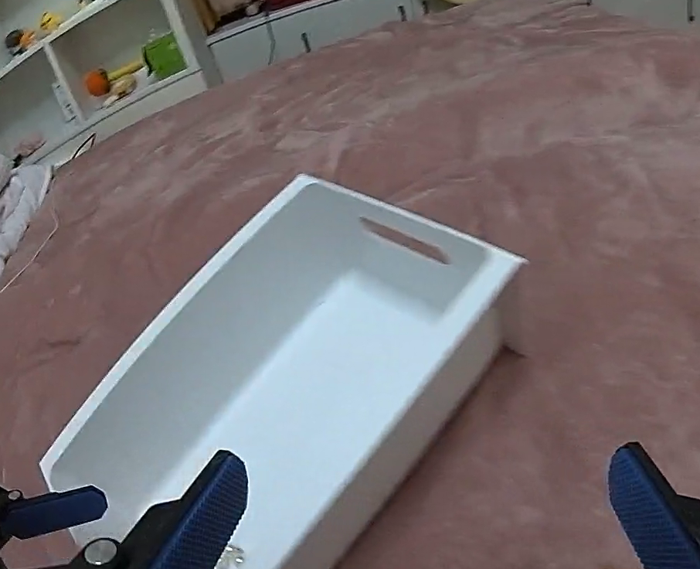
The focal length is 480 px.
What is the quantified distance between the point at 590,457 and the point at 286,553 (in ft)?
0.61

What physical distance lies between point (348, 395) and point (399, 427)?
0.361ft

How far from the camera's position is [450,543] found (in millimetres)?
239

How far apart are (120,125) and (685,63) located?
4.329 feet

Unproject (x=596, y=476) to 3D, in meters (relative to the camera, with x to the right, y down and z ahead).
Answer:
(0.142, 0.113, 0.235)

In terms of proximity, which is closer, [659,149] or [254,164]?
[659,149]

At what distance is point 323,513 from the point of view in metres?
0.19

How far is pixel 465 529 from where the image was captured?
0.795 feet

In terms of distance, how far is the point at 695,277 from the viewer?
0.30m

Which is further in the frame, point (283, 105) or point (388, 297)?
point (283, 105)

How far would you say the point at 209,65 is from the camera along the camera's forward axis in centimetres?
131.4

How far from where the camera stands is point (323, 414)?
1.083 feet

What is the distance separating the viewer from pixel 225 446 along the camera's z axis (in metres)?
0.34

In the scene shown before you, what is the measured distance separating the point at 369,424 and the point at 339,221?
0.602 ft

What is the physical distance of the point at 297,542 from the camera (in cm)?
18.5

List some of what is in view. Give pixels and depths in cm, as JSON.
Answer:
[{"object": "pink bedspread", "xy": [662, 190], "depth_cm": 36.6}]

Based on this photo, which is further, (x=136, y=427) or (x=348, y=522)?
(x=136, y=427)

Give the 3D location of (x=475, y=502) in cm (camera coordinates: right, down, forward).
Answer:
(7.1, 12.8, 25.1)
